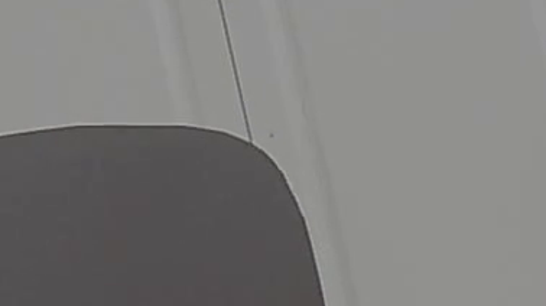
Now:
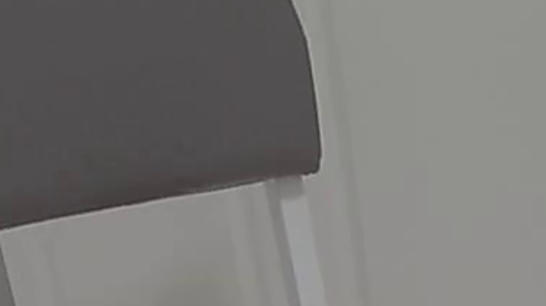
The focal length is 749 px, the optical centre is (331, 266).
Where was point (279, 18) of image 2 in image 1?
[274, 203]
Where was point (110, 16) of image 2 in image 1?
[98, 219]
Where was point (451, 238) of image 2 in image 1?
out of view
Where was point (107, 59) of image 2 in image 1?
[98, 266]
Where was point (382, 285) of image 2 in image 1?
out of view
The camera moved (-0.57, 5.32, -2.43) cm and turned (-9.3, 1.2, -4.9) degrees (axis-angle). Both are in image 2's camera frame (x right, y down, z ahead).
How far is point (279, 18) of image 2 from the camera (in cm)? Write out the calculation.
Same point in image 1: (274, 203)
Lens distortion: too large to triangulate
Depth ≈ 58.9 cm
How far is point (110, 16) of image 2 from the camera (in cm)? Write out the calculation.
Same point in image 1: (98, 219)
Lens distortion: too large to triangulate
Depth ≈ 51.1 cm
